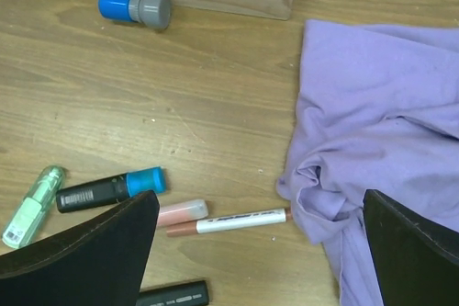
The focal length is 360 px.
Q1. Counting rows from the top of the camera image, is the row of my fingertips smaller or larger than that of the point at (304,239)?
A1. Smaller

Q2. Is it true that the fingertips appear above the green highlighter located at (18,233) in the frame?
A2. Yes

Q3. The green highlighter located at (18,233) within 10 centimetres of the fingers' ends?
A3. No

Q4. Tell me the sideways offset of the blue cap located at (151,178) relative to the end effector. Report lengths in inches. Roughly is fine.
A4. Left by 4 inches

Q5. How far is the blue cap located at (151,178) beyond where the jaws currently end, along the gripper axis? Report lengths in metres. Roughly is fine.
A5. Approx. 0.12 metres

